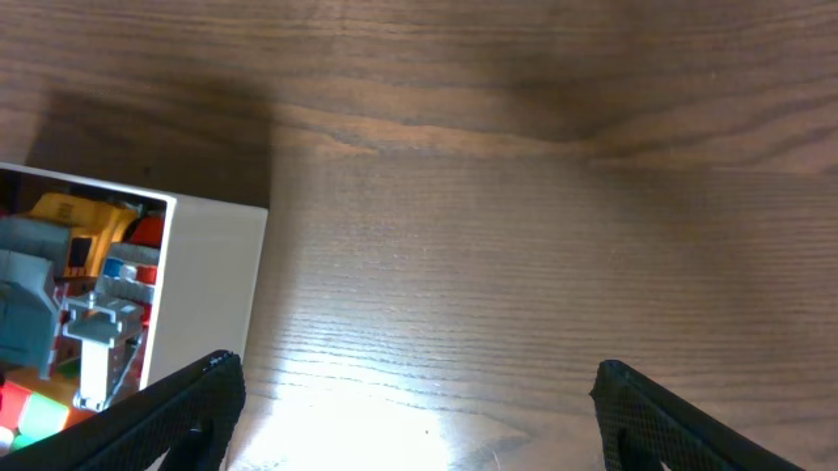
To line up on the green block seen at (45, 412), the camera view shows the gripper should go down.
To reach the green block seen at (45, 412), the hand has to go left.
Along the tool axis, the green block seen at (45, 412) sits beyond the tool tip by 103 millimeters.
